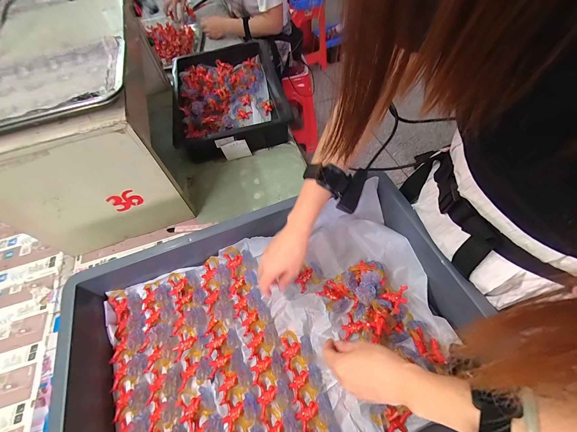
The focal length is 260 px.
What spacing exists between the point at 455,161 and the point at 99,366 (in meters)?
0.65

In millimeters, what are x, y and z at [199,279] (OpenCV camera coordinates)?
(-179, 128, 512)

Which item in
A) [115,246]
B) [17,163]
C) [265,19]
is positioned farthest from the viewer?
[265,19]

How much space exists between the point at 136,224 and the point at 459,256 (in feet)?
2.08

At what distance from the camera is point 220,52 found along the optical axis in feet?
2.96

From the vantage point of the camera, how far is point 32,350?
49.4 cm

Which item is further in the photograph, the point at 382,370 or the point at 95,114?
the point at 95,114

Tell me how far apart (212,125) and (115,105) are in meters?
0.35

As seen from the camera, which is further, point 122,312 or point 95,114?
point 122,312

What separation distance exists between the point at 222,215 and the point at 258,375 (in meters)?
0.35

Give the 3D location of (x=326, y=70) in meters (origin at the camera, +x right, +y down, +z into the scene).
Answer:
(0.373, -1.425, 2.496)

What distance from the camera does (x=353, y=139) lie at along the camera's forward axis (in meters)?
0.36

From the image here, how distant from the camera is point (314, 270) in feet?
1.60

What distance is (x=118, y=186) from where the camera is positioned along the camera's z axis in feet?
1.59

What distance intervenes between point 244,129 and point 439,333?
595mm

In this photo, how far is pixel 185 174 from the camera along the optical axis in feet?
2.28

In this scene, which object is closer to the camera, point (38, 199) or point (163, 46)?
point (38, 199)

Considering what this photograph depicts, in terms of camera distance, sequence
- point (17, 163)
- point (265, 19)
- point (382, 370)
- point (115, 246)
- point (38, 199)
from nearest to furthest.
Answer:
1. point (382, 370)
2. point (17, 163)
3. point (38, 199)
4. point (115, 246)
5. point (265, 19)

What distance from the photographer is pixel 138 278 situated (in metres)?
0.49

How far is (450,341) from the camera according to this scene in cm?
40.5

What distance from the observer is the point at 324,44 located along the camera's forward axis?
2.46 metres

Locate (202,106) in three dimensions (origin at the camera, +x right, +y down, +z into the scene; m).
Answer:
(-0.259, -0.333, 0.773)

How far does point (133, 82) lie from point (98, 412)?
2.696ft
